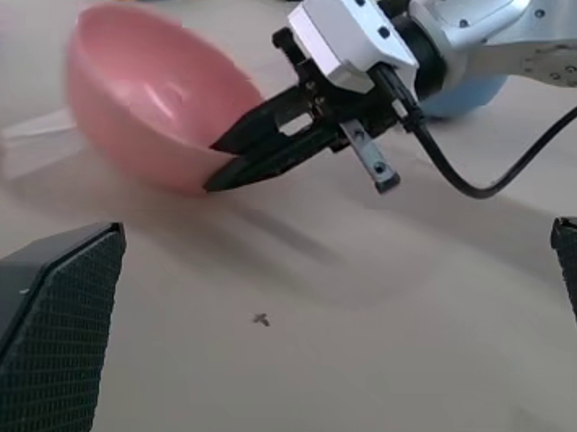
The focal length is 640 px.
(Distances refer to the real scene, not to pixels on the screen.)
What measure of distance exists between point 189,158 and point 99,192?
6.8cm

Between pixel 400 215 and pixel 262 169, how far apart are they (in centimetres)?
9.0

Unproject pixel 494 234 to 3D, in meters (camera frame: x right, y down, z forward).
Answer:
(0.118, 0.011, 0.369)

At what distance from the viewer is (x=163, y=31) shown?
386 millimetres

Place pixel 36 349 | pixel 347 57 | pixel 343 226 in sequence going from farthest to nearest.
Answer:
1. pixel 343 226
2. pixel 347 57
3. pixel 36 349

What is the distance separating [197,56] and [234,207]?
0.342 ft

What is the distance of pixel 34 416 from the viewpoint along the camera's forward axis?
0.227 feet

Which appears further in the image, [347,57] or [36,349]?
[347,57]

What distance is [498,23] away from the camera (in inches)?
12.43

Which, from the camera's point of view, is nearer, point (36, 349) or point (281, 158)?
point (36, 349)

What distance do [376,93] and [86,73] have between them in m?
0.14

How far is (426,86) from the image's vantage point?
0.33m

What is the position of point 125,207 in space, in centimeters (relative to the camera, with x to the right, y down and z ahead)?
(-9.0, -0.5, 35.5)

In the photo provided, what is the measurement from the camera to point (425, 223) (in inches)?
14.62

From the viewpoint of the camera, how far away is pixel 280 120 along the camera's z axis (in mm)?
337

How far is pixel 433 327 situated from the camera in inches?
11.75

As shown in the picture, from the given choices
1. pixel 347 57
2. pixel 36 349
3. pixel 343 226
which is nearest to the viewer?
pixel 36 349

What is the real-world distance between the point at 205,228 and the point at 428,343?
0.428ft

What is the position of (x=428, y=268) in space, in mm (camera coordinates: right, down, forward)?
(72, 27, 336)

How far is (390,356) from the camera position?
0.28 metres

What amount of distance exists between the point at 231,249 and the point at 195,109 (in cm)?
10.9

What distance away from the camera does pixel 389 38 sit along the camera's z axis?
300 millimetres
